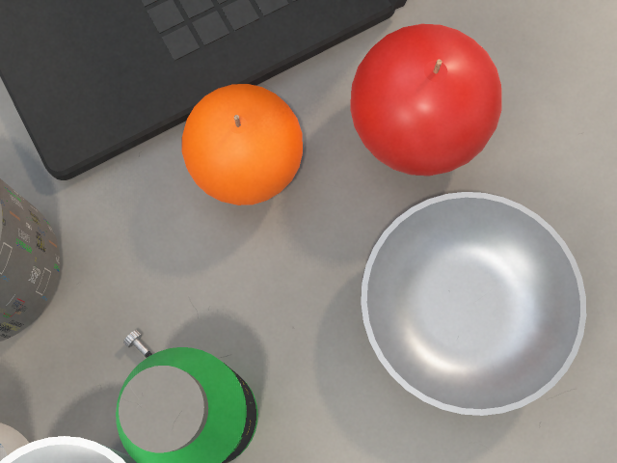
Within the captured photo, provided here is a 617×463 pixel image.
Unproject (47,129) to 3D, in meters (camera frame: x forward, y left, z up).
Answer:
(0.448, 0.143, 0.056)

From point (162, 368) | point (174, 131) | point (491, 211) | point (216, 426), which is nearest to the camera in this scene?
point (162, 368)

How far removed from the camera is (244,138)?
1.308 ft

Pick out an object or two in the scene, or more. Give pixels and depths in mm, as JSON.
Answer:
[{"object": "bottle", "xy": [185, 409], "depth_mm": 286}, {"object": "bolt", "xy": [137, 342], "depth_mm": 426}]

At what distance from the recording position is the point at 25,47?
1.508ft

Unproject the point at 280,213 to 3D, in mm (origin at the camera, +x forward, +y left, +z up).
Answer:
(450, 16, 10)

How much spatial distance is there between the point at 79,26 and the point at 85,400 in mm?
208

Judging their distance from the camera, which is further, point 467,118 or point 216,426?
point 467,118

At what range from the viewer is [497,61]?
1.547 ft

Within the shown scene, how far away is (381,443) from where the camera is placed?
42.1cm

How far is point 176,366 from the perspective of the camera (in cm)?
31.2

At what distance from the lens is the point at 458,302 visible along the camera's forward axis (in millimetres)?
434

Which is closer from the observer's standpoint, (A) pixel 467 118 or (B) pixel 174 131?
(A) pixel 467 118

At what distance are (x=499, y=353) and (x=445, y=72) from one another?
0.15 meters

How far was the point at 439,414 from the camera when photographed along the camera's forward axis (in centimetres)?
42.4

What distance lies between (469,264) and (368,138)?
0.294 feet

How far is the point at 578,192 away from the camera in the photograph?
453mm

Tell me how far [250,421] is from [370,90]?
16.9 centimetres
